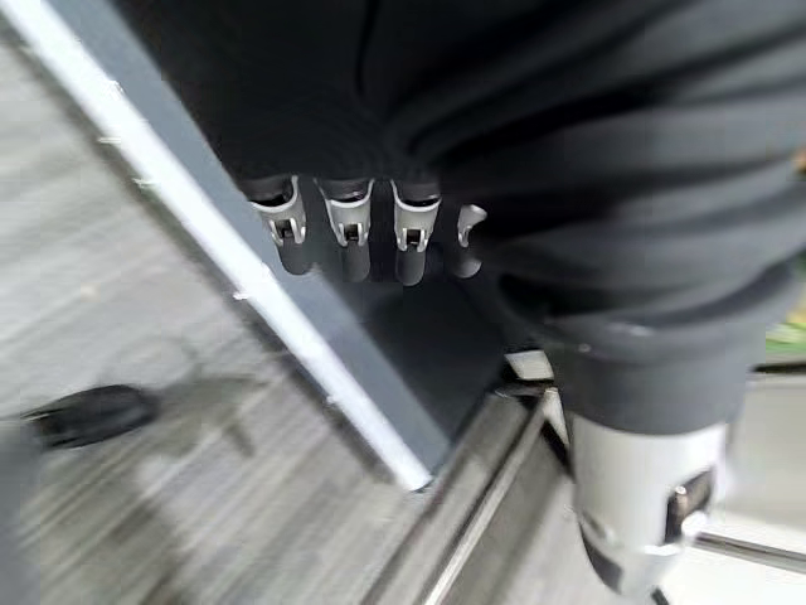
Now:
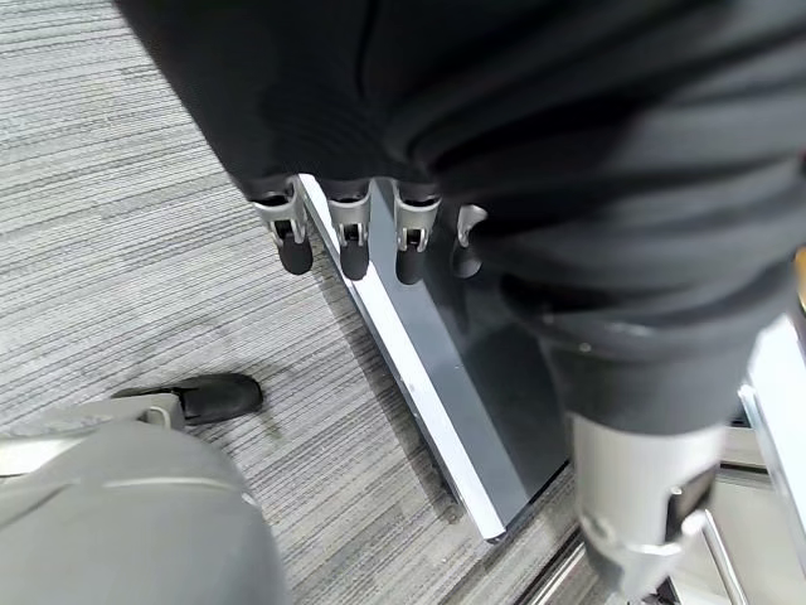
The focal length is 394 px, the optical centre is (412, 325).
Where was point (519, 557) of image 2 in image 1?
[459, 499]
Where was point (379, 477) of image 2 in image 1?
[305, 458]
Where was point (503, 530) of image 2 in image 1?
[430, 477]
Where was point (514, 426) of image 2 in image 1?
[425, 379]
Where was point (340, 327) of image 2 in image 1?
[231, 315]
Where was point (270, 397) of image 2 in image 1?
[163, 403]
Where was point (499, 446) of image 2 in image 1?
[413, 401]
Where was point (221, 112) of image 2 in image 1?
on the gripper
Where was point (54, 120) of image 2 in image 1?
out of view
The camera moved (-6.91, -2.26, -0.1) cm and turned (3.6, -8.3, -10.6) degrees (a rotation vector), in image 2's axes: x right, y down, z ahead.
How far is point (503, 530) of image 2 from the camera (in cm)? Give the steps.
Same point in image 1: (430, 477)
Lens distortion: small
With the camera's turn undone = (430, 477) rotated by (-3.6, 8.3, 10.6) degrees = (457, 514)
Disparity in x = 457 - 503 = -46 px
Pixels from centre = 457 - 412 = 45 px
Depth = (focal length * move right - pixels from centre * move ahead) / disparity = (394 * (-6.91) - 45 * (-0.1)) / (-46) = (-2722.54 - (-4.5)) / (-46) = -2718.04 / (-46) = 59.1 cm
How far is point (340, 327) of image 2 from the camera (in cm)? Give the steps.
Same point in image 1: (231, 315)
Lens distortion: small
With the camera's turn undone = (231, 315) rotated by (-3.6, 8.3, 10.6) degrees = (299, 313)
Disparity in x = 299 - 340 = -41 px
Pixels from centre = 299 - 412 = -113 px
Depth = (focal length * move right - pixels from centre * move ahead) / disparity = (394 * (-6.91) - (-113) * (-0.1)) / (-41) = (-2722.54 - 11.3) / (-41) = -2733.84 / (-41) = 66.7 cm
